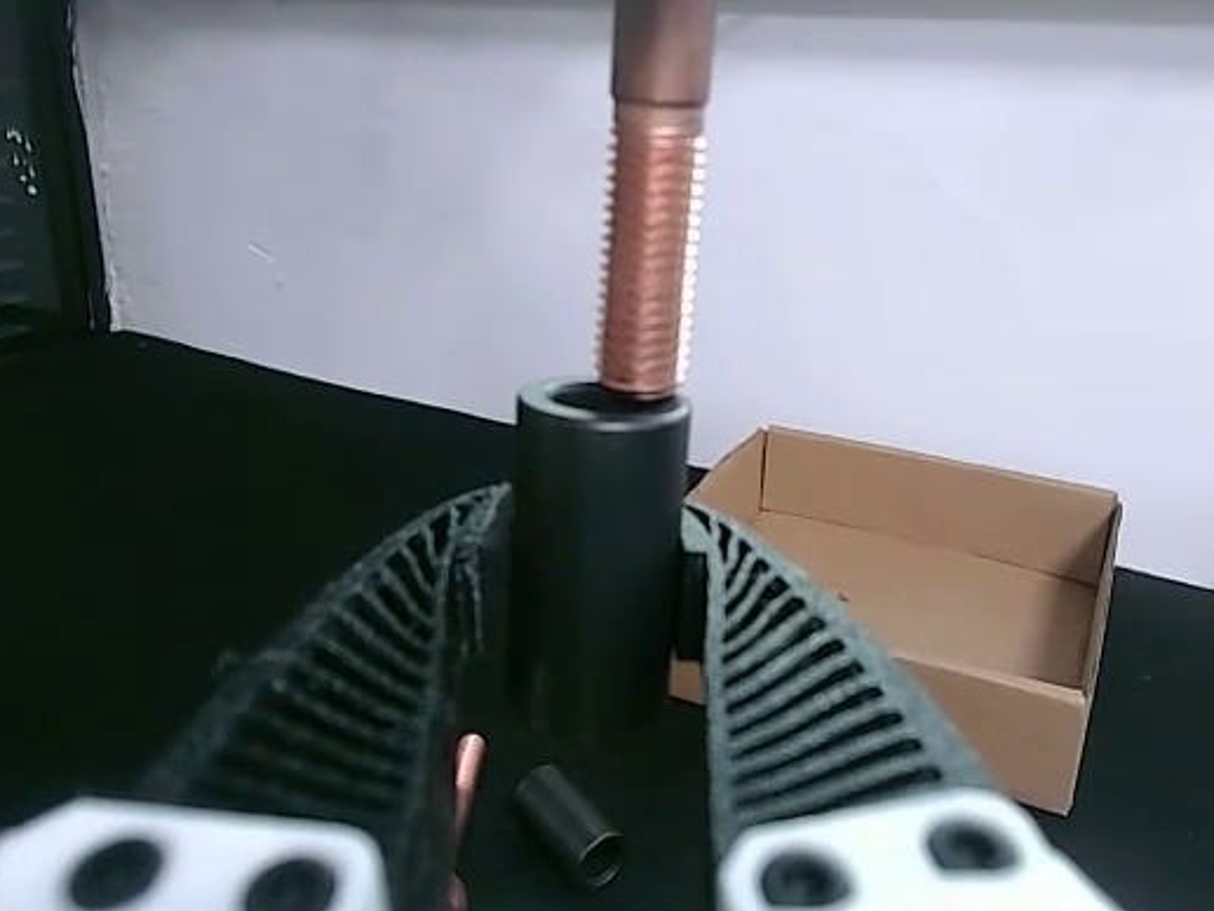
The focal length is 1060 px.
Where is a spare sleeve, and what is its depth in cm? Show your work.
Pixel: (571, 822)
Edges: (524, 778), (612, 876)
Apparent size = √((612 - 524)² + (876 - 778)²) = 132 px
Real size ≈ 3.7 cm
Depth = focal length × real size / apparent size = 1060 × 3.7 / 132 = 29.7 cm
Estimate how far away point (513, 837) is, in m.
0.312
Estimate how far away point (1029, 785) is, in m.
0.315
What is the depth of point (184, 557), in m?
0.466
